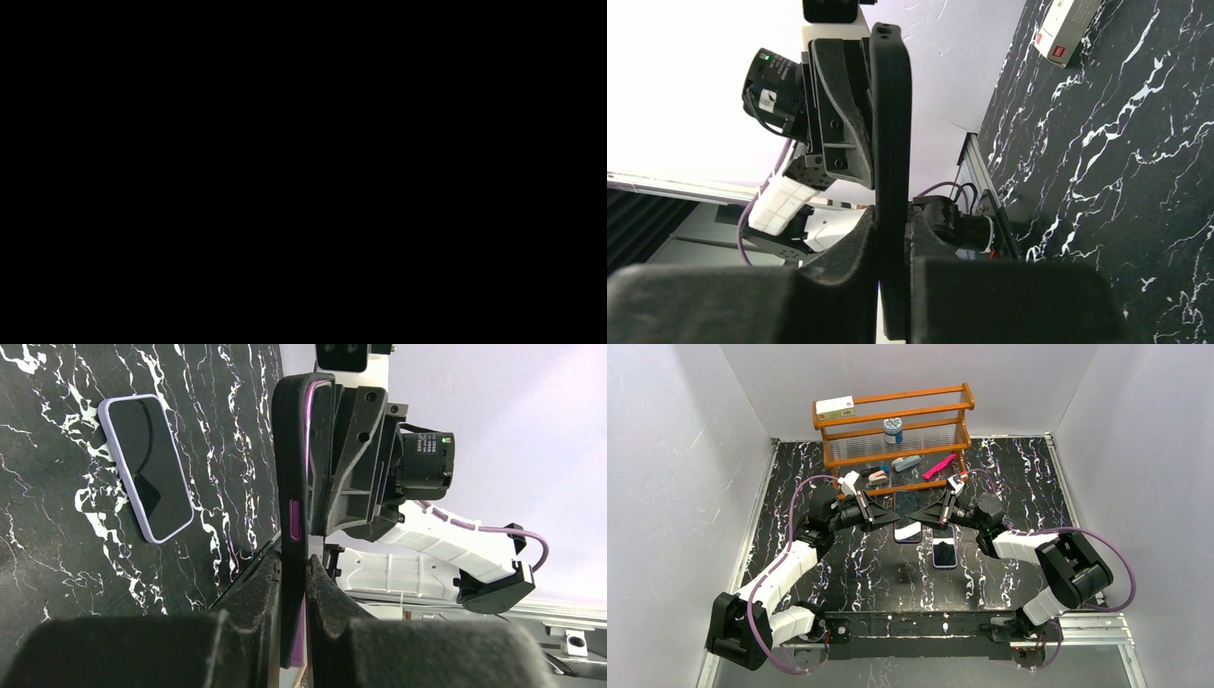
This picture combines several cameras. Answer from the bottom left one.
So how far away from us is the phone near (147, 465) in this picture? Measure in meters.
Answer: Around 0.323 meters.
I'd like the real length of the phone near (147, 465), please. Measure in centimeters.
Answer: About 15.3 centimeters.
